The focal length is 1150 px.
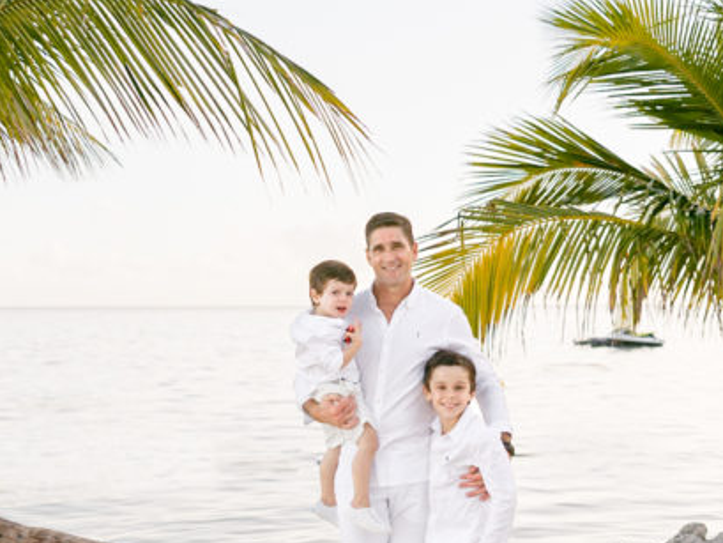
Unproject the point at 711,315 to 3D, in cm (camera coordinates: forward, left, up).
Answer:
(853, -260, -33)

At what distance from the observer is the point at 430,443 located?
4.73m

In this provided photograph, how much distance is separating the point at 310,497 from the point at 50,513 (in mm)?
3584

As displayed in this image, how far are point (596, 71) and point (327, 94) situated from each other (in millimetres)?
3746

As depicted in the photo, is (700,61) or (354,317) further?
(700,61)

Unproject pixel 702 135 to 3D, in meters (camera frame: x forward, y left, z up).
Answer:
(8.55, -2.55, 1.02)

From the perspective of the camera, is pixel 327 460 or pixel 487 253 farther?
pixel 487 253

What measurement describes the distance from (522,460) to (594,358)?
38646mm

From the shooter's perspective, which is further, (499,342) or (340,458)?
(499,342)

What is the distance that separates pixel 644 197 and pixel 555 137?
775mm

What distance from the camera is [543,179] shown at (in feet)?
26.5

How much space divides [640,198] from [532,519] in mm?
7251

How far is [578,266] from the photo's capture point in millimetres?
8078

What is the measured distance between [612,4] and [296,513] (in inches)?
367

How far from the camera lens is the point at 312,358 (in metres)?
4.63

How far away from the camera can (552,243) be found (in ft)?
26.1

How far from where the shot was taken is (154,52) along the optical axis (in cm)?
530

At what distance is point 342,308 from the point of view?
4.69m

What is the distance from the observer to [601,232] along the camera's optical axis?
317 inches

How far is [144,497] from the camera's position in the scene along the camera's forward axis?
16.8 m

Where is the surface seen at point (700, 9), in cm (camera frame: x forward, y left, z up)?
(833, -248, 191)
